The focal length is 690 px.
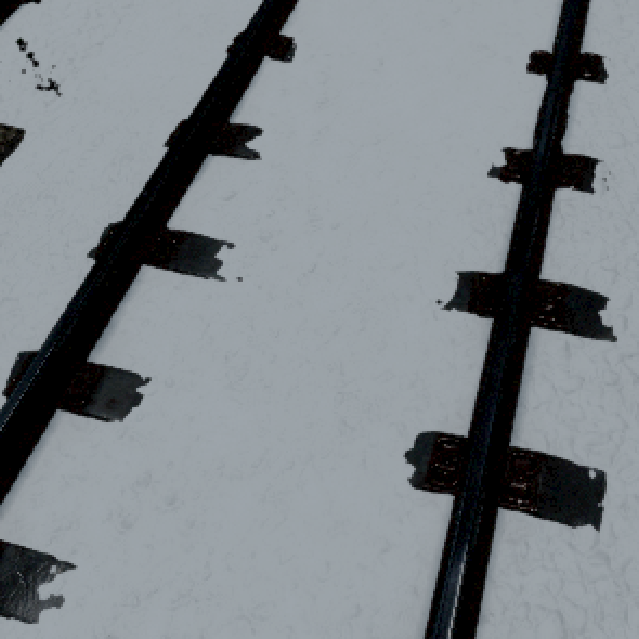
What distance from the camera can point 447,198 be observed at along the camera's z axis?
3643 millimetres

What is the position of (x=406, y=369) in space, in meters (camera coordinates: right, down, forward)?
(0.41, 0.21, 3.23)

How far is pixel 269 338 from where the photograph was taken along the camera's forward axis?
11.6 ft

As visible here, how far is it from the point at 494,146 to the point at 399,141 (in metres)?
0.57

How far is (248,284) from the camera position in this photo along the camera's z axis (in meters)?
3.74

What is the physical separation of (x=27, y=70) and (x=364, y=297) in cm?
354

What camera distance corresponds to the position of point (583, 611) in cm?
262

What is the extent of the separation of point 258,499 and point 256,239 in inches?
54.3

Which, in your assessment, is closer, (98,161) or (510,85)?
(510,85)

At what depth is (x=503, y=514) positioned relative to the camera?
282 cm

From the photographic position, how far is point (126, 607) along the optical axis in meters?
3.10

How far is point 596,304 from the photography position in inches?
124

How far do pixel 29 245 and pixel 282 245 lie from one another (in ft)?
4.95

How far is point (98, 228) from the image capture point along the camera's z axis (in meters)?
4.18

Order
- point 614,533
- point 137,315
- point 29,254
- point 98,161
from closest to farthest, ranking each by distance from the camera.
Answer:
point 614,533 → point 137,315 → point 29,254 → point 98,161

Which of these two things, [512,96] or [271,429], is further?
[512,96]

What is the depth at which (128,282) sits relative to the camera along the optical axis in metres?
3.88

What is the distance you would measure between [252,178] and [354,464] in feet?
6.04

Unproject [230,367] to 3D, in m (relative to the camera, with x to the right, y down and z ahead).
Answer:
(-0.40, 0.20, 3.53)

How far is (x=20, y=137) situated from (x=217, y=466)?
10.2 feet

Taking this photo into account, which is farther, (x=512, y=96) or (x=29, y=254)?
(x=29, y=254)

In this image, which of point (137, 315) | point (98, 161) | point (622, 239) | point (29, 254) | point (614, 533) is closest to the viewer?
point (614, 533)

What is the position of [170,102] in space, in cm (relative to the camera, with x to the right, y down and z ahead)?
(-96, -145, 460)
